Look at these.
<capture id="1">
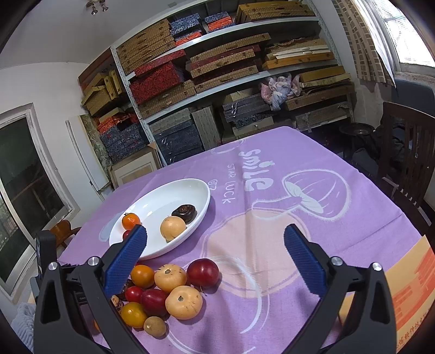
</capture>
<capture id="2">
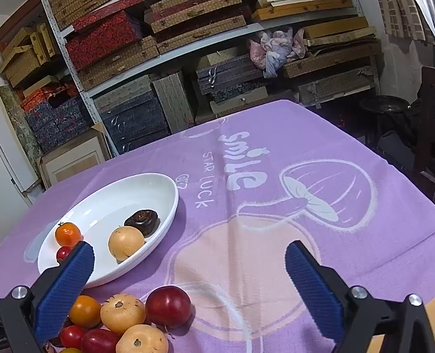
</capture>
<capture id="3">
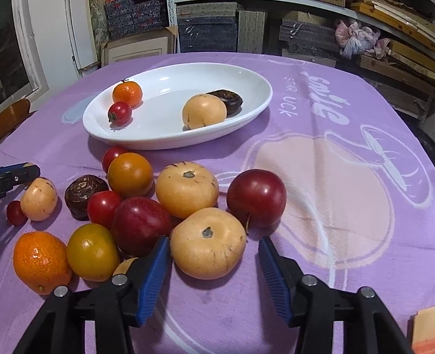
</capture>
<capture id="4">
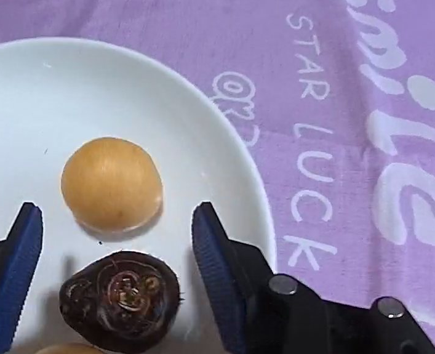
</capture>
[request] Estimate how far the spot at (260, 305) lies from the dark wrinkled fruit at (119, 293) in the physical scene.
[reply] roughly 77 mm
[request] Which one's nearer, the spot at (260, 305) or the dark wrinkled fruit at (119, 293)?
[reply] the spot at (260, 305)
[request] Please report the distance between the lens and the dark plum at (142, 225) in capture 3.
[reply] roughly 110 mm
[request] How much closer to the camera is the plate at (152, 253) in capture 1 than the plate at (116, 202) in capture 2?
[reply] 184 mm
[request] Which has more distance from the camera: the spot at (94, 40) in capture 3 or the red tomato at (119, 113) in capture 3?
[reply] the spot at (94, 40) in capture 3
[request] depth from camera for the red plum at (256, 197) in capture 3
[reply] roughly 122 mm
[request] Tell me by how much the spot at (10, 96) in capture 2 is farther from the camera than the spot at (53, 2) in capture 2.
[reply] roughly 283 mm
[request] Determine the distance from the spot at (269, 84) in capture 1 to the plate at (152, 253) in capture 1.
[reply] roughly 1369 mm
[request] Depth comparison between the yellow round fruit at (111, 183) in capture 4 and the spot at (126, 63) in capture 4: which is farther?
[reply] the spot at (126, 63) in capture 4
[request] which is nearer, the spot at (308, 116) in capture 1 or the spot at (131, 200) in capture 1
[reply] the spot at (131, 200) in capture 1
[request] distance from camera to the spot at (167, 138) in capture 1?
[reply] roughly 1424 mm
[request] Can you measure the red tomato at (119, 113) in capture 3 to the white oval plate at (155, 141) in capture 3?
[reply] roughly 99 mm
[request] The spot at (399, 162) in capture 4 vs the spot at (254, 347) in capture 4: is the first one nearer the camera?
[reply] nope
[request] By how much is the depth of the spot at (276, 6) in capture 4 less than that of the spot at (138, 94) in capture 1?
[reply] 870 mm
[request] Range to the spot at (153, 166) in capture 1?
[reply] roughly 1426 mm
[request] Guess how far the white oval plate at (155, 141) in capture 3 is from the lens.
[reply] roughly 170 mm
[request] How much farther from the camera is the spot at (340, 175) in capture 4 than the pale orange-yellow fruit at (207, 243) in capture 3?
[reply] 101 mm
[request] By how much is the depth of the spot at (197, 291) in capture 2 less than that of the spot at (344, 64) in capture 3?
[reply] 743 mm
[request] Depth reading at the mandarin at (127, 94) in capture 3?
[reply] roughly 257 mm
